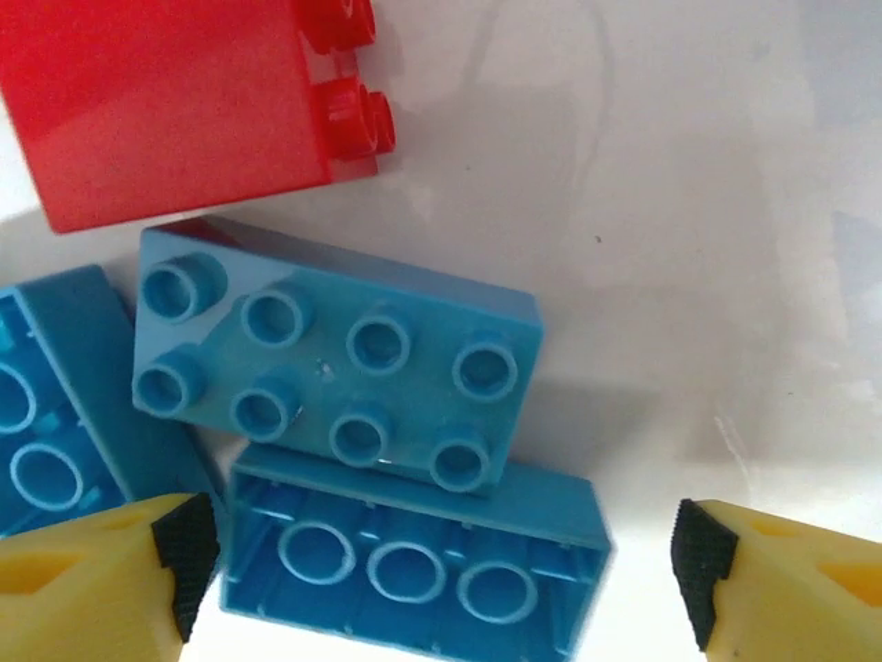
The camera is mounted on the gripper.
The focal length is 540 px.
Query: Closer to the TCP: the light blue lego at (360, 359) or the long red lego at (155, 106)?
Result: the light blue lego
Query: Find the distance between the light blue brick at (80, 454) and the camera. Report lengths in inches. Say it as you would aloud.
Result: four inches
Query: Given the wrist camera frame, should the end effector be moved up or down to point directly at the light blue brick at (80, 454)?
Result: up
